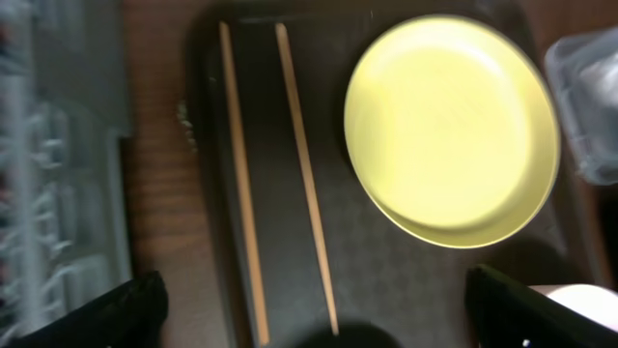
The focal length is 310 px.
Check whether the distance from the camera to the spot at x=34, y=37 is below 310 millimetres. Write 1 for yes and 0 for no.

1

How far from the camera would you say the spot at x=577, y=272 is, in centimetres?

Around 27.0 centimetres

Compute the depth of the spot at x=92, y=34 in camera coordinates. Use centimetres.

Around 18.9 centimetres

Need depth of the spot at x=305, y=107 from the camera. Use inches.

Around 9.7 inches

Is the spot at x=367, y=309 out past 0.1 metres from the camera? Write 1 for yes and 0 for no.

1

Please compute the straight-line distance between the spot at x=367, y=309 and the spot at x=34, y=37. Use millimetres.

Around 253 millimetres

